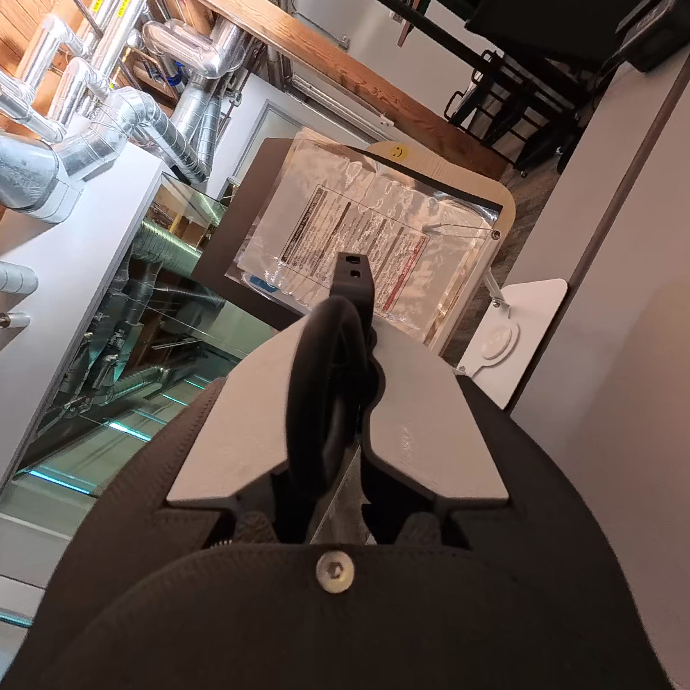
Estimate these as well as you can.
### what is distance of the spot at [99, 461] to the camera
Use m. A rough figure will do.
4.14

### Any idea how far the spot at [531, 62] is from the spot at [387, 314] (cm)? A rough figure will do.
252

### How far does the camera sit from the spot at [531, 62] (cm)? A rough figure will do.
199

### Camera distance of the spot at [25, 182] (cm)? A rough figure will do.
199

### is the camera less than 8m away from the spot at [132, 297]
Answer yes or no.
yes

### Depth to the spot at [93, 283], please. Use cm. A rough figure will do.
246

